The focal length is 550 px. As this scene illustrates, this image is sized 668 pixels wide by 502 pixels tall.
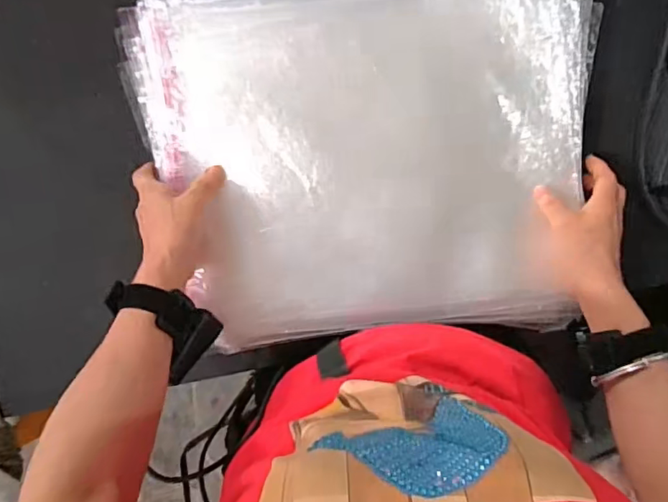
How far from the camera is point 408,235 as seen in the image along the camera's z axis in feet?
1.726

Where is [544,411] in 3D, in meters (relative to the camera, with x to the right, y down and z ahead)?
(0.170, 0.129, 0.420)

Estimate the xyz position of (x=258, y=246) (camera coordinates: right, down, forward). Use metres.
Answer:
(-0.071, -0.003, 0.538)

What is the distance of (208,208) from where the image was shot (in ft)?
1.742

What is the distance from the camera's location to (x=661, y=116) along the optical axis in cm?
49.7

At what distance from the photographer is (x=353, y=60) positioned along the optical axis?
51.1 centimetres

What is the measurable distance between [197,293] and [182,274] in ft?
0.270

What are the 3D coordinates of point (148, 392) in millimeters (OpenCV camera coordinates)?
(-131, 101, 391)

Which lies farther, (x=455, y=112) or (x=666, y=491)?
(x=455, y=112)

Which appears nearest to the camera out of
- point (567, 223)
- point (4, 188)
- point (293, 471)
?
point (293, 471)

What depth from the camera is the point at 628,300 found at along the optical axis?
423 mm

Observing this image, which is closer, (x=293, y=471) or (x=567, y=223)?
(x=293, y=471)

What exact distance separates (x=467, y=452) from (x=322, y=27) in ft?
1.332

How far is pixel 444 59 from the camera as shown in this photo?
50.1 centimetres

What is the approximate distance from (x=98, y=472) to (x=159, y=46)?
1.195 feet

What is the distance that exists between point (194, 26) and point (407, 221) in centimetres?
25.9

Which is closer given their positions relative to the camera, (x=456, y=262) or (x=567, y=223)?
(x=567, y=223)

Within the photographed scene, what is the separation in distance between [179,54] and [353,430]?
39.0cm

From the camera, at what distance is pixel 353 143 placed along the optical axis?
0.521 metres

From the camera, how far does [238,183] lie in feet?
1.744

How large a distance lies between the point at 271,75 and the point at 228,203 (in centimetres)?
12.5

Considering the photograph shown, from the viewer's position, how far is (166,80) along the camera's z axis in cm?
52.2

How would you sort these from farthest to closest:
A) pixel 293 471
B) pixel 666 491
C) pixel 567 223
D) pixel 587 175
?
pixel 587 175 → pixel 567 223 → pixel 666 491 → pixel 293 471
